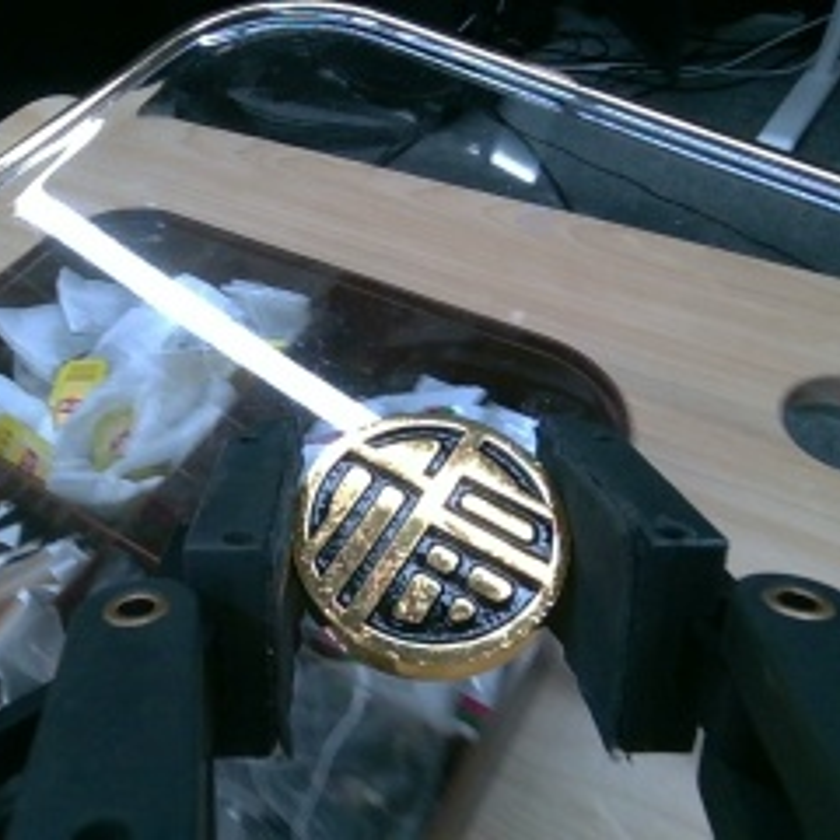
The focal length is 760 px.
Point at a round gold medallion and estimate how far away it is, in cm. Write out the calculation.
Position in the image: (428, 554)
Opposite edges: (430, 418), (430, 677)
Size in pixels = 677 − 418 = 259 px
Actual size ≈ 3.1 cm
Distance = focal length × actual size ÷ size in pixels = 760 × 3.1 ÷ 259 = 9.1 cm
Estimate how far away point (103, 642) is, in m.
0.063
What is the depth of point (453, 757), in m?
0.177
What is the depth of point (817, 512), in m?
0.270
